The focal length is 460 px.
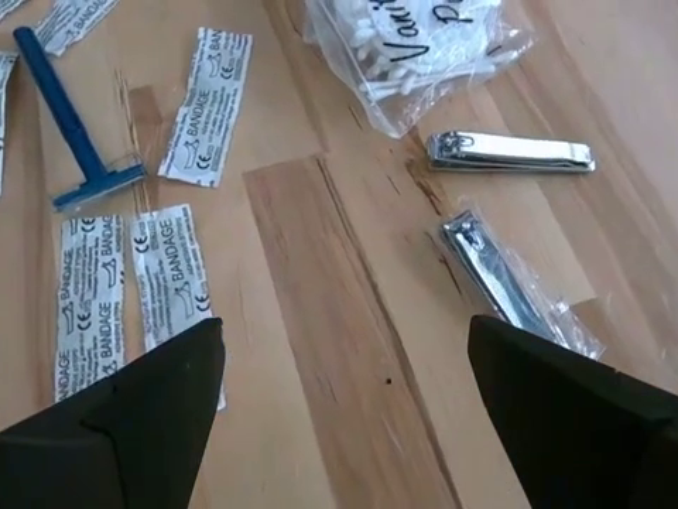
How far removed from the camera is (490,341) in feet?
0.318

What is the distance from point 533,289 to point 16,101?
0.259 metres

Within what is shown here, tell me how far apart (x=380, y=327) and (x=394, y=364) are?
0.051 ft

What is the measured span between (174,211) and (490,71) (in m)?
0.172

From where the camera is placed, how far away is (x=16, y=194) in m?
0.198

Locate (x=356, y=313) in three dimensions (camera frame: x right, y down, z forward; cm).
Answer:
(0.7, 2.4, 19.1)

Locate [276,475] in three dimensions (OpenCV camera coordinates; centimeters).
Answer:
(-2.3, 8.1, 16.7)

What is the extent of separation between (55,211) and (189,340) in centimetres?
15.0

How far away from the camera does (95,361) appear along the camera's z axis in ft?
0.574

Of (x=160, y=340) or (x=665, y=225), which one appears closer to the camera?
(x=160, y=340)

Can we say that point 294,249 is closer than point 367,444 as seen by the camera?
No

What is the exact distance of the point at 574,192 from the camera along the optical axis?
8.62 inches

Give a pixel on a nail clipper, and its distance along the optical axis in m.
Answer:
(507,150), 0.214 m

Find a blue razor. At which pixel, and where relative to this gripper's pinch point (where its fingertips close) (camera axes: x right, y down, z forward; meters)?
(69, 120), offset (-0.126, -0.079, 0.089)

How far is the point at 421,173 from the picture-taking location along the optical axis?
0.218 m

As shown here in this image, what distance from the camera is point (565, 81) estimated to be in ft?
0.799

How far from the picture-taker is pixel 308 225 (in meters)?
0.204

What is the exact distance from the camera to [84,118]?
0.706 ft

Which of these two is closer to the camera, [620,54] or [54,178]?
[54,178]
